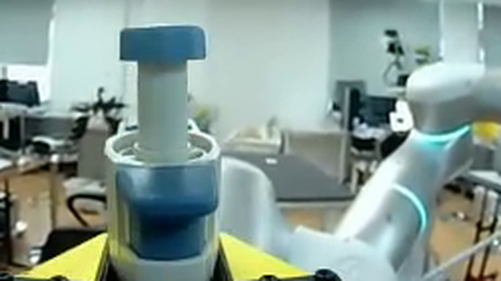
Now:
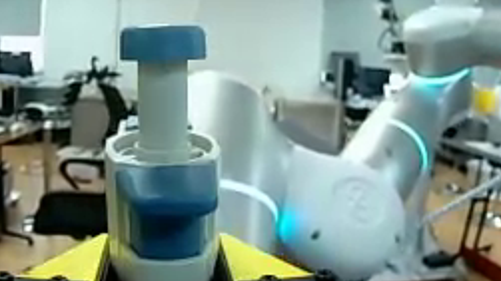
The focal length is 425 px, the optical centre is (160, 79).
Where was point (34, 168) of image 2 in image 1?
[41, 200]
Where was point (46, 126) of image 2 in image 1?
[53, 160]
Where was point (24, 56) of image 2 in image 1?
[31, 85]
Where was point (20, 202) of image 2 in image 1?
[27, 233]
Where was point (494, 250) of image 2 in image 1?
[499, 277]
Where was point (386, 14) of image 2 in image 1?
[391, 48]
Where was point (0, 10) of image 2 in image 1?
[8, 39]
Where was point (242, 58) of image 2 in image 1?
[248, 90]
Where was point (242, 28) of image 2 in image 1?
[248, 59]
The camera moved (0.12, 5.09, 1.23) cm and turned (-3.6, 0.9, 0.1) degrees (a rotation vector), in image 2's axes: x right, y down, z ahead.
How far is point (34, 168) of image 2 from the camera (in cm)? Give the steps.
Same point in image 1: (41, 200)
Lens distortion: too large to triangulate
Depth by eye ~ 398.3 cm
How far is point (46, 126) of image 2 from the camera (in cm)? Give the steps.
Same point in image 1: (53, 160)
Lens distortion: small
With the camera's turn undone = (53, 160) rotated by (3.6, -0.9, -0.1) degrees = (47, 133)
Shift in y = 133 - 126 = 7 px, too small to triangulate
Depth by eye ~ 248.7 cm
